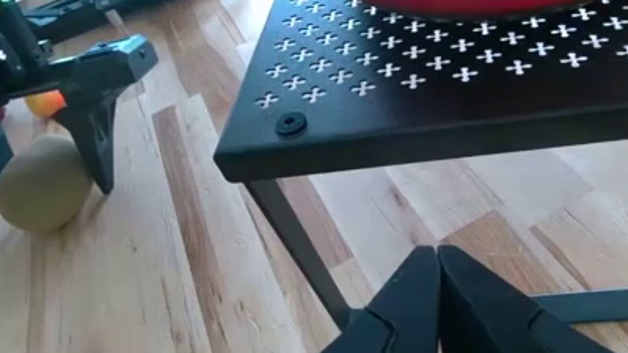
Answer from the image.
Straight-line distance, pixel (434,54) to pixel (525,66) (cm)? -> Around 3.0 cm.
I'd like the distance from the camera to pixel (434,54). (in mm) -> Roughly 160 mm from the viewpoint.
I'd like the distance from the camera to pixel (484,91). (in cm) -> Approximately 14.1 cm.
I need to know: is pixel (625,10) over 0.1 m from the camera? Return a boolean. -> true
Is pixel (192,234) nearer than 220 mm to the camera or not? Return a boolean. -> false
